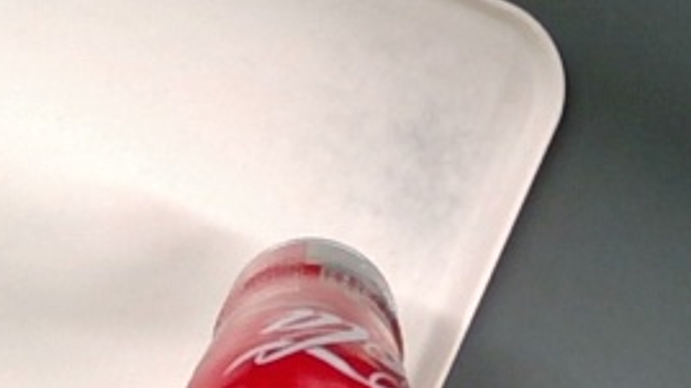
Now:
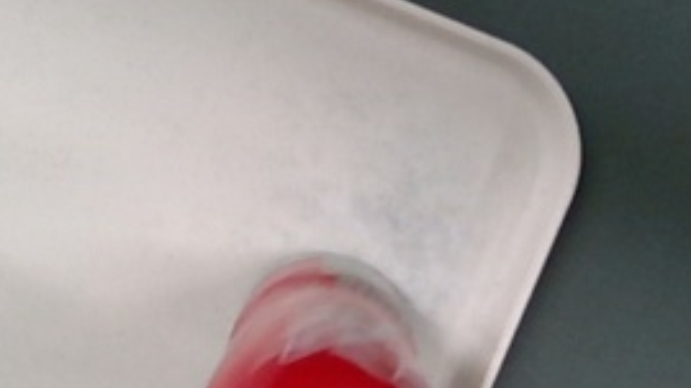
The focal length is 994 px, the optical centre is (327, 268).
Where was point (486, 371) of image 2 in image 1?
[483, 270]
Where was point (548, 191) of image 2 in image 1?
[539, 119]
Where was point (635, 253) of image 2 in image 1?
[608, 170]
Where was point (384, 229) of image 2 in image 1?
[411, 148]
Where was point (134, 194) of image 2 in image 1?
[217, 117]
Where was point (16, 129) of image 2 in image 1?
[126, 65]
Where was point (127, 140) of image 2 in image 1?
[212, 75]
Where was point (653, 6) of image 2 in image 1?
out of view
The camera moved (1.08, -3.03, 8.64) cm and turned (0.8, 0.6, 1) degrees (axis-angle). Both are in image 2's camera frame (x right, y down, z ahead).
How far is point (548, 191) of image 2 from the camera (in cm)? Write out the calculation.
Same point in image 1: (539, 119)
Lens distortion: small
Corrected for the turn = (539, 119) rotated by (-0.8, -0.6, -1) degrees = (525, 130)
Shift in y = 130 - 191 = -61 px
Pixels from centre = 130 - 268 = -138 px
Depth = (focal length * move down - pixels from centre * move ahead) / shift = (994 * (-3.03) - (-138) * 8.64) / (-61) = (-3011.82 - (-1192.32)) / (-61) = -1819.5 / (-61) = 29.8 cm
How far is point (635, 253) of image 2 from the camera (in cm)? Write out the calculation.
Same point in image 1: (608, 170)
Lens distortion: small
Corrected for the turn = (608, 170) rotated by (-0.8, -0.6, -1) degrees = (595, 179)
Shift in y = 179 - 253 = -74 px
Pixels from centre = 179 - 268 = -89 px
Depth = (focal length * move down - pixels from centre * move ahead) / shift = (994 * (-3.03) - (-89) * 8.64) / (-74) = (-3011.82 - (-768.96)) / (-74) = -2242.86 / (-74) = 30.3 cm
